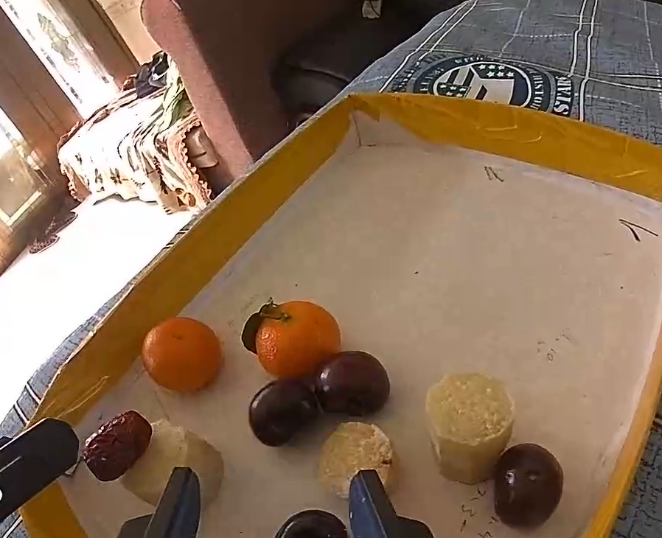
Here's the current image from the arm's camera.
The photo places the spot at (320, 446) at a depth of 17.3cm.
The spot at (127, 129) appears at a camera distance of 183.1cm.
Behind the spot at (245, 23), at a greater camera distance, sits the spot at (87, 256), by 79.4cm.
